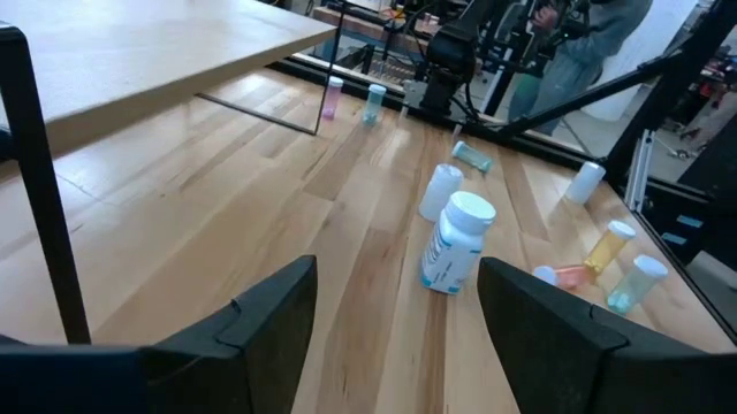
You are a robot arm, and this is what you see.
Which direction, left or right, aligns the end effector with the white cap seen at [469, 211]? Should be right.
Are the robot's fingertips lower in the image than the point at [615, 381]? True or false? False.
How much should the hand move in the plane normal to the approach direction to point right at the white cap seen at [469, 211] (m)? It's 0.068 metres right and 0.047 metres down in the gripper's frame.
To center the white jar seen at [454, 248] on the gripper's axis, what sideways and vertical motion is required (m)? Move 0.057 metres right and 0.079 metres down.
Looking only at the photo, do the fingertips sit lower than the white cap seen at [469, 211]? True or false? True.
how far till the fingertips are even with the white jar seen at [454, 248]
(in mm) Close to 181 millimetres.
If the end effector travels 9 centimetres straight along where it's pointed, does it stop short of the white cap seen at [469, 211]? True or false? true
